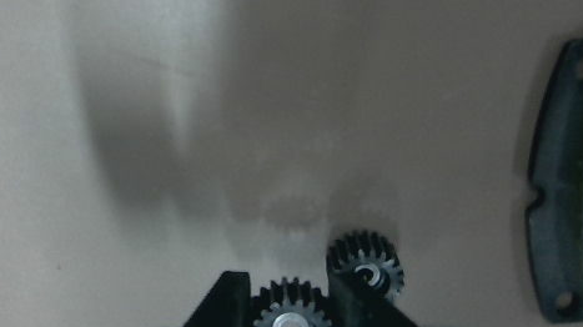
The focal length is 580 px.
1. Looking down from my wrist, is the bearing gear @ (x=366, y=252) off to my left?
No
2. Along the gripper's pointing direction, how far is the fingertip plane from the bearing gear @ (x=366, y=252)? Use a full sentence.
For the fingertips to be even with the bearing gear @ (x=366, y=252), the arm must advance 0.7 centimetres.
